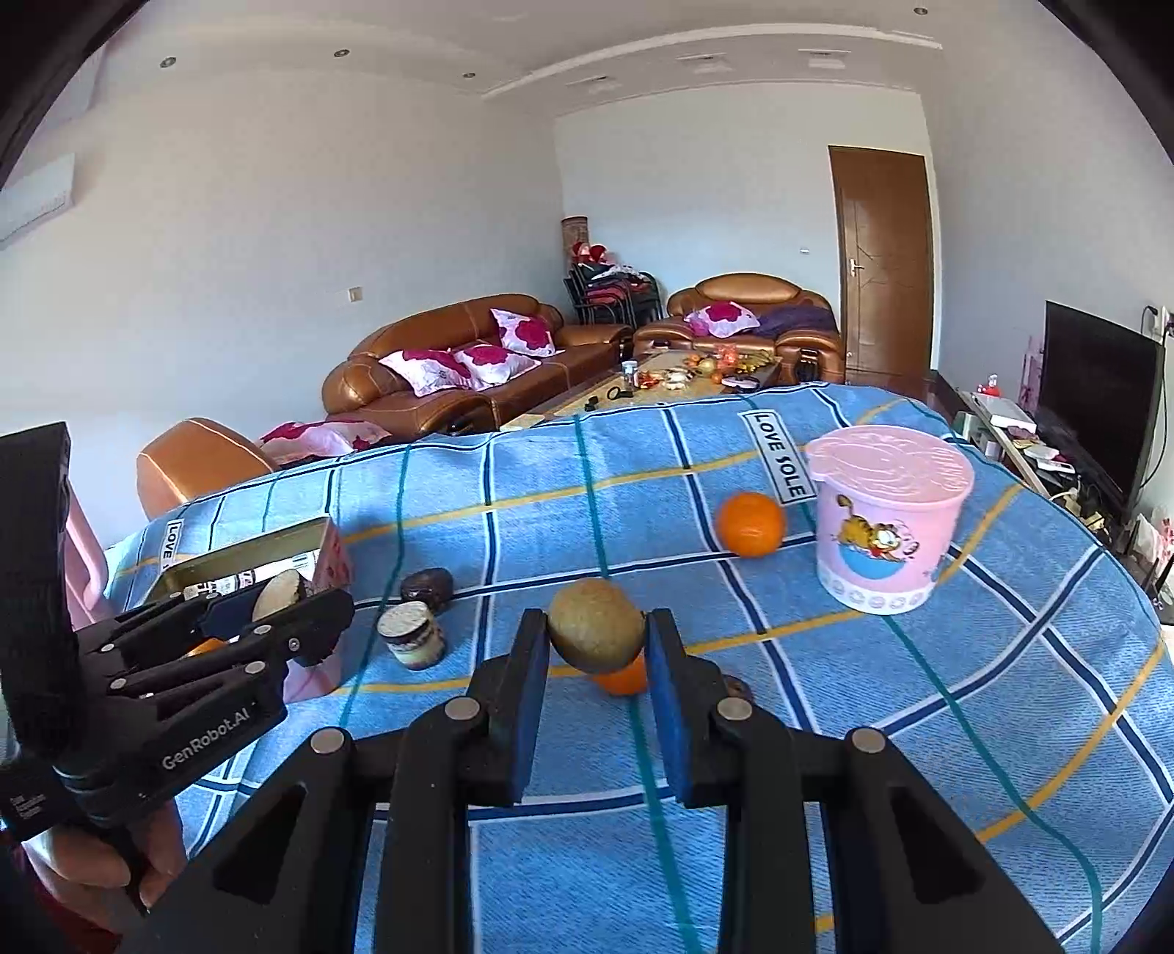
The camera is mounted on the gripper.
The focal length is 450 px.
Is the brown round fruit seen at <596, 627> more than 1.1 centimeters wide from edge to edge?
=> yep
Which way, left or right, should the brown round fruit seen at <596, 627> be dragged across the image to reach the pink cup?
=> right
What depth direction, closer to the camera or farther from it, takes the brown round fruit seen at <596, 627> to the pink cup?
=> farther
